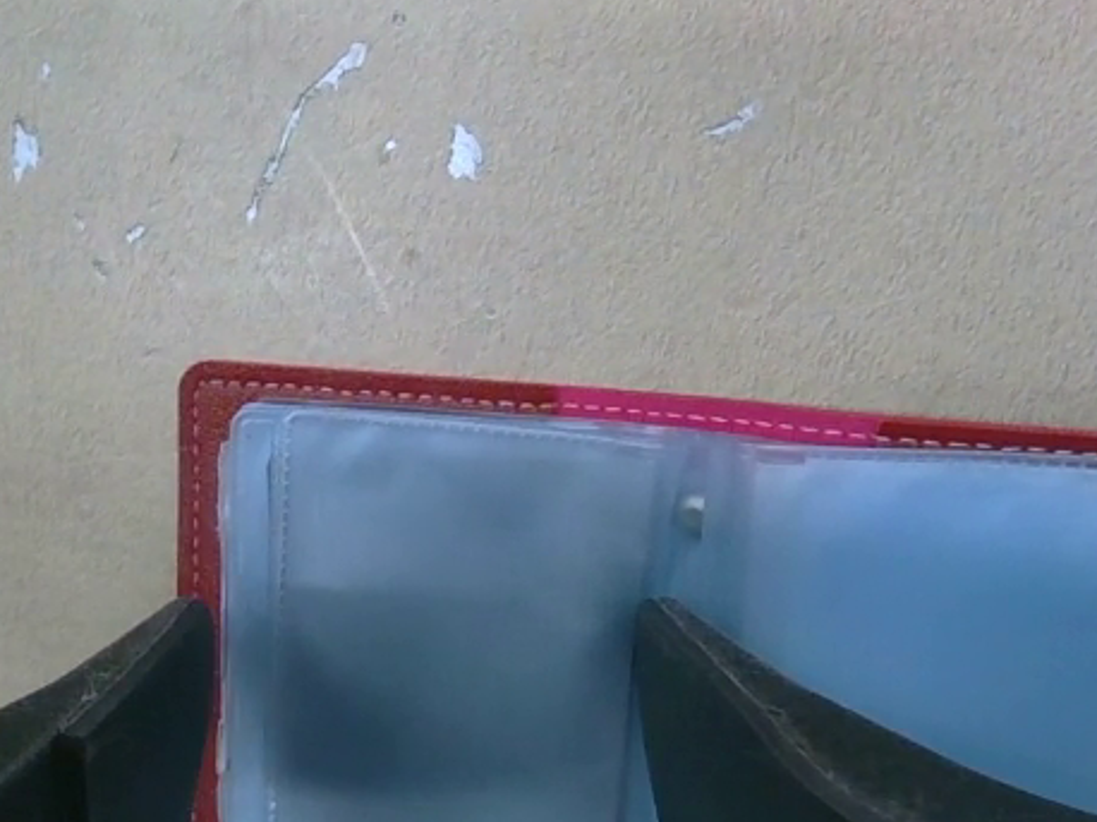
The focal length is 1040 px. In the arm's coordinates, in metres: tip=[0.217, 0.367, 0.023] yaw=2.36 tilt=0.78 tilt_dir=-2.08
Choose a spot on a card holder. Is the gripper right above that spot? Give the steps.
Card holder: at (453, 691)
Going straight down, the gripper lands at: (441, 604)
Error right in the picture ≈ 0.002 m
Error up in the picture ≈ -0.013 m
Picture right, in the arm's axes = (cos(yaw), sin(yaw)) = (cos(2.36), sin(2.36)) = (-0.710, 0.704)
Picture up, in the arm's axes = (-sin(yaw), cos(yaw)) = (-0.704, -0.710)
Move = error right · picture right + error up · picture up = 0.002 · (-0.710, 0.704) + (-0.013) · (-0.704, -0.710) = (0.008, 0.011) m
New position = tip + move = (0.217, 0.367) + (0.008, 0.011) = (0.225, 0.378) m
Distance to move = √(0.008² + 0.011²) = 0.014 m
Lined up (within 0.02 m)? 0.014 < 0.02, so yes
